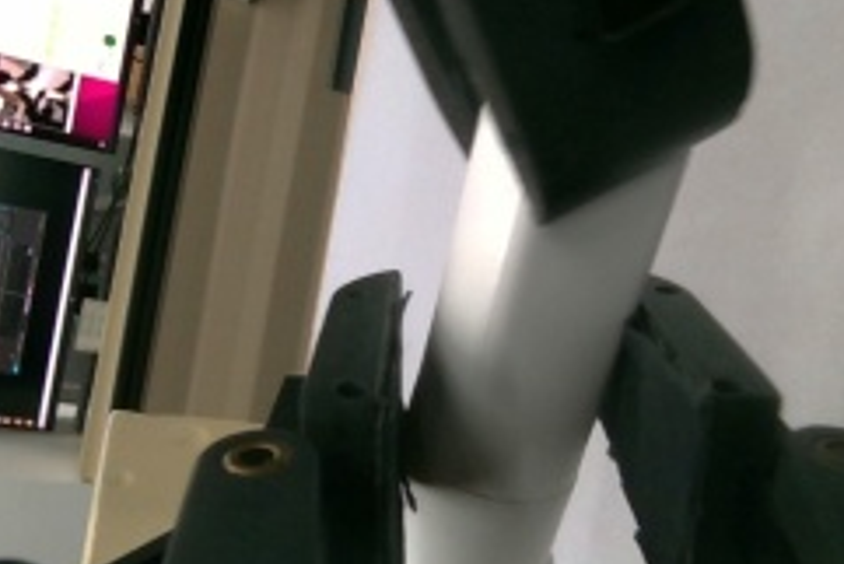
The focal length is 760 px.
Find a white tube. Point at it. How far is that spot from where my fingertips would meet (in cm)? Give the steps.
Where the fingertips would meet: at (490, 341), depth ≈ 11.4 cm
White tube: at (541, 292), depth ≈ 8.8 cm
Ahead = object depth - fingertip depth = 8.8 - 11.4 = -2.6 cm
Right of the fingertips ≈ 0.4 cm
Down from the fingertips ≈ -0.7 cm
Total distance = √(ahead² + right² + down²) = √((-2.6)² + 0.4² + (-0.7)²) = 2.7 cm
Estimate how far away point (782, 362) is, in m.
0.146
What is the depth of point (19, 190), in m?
1.645
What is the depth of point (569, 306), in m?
0.089
